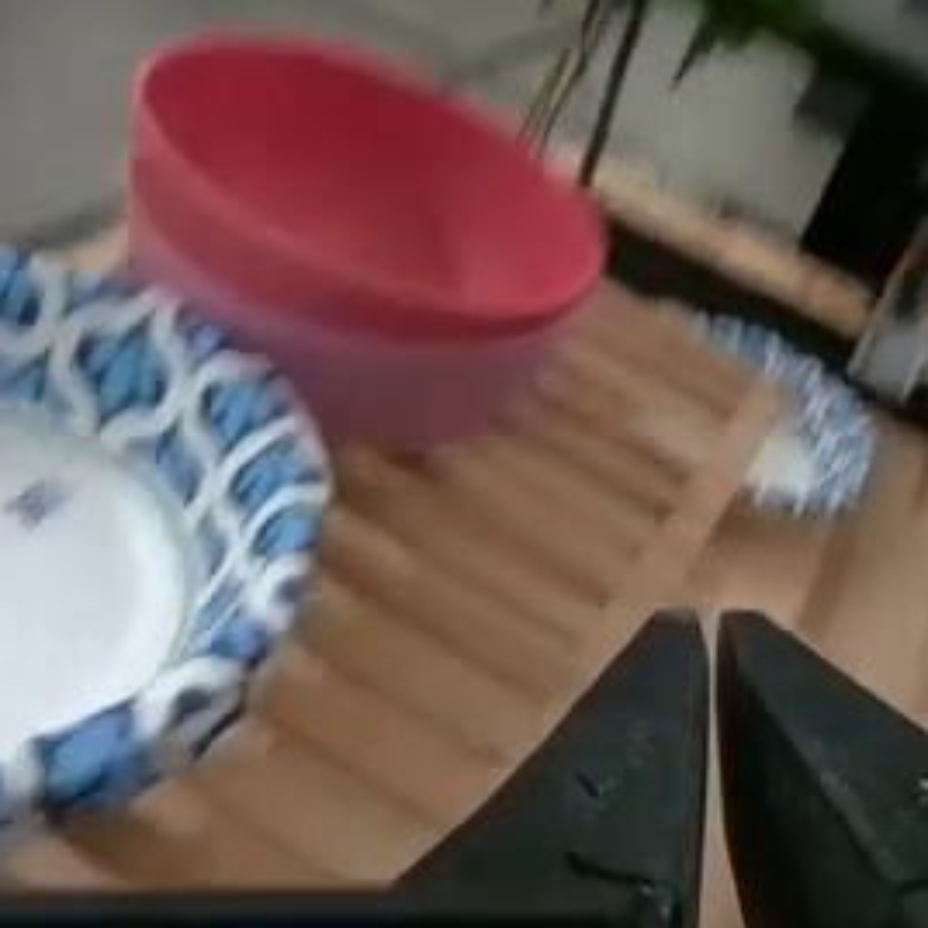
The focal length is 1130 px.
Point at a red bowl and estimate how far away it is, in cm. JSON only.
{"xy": [375, 212], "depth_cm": 41.9}
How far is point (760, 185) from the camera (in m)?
3.189
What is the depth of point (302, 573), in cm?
25.8
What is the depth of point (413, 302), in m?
0.298
